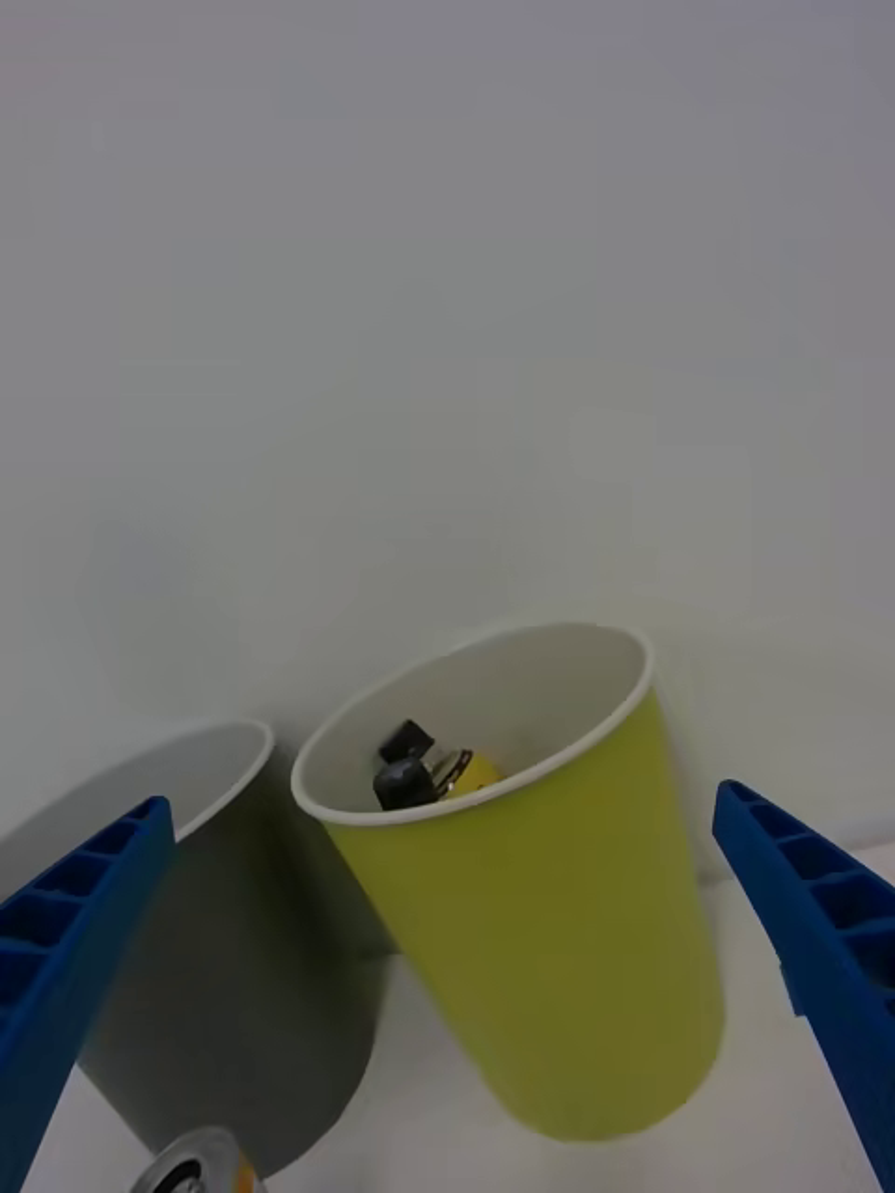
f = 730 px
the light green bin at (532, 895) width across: 16.4cm
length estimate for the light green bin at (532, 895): 28.4cm
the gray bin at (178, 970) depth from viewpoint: 38.4cm
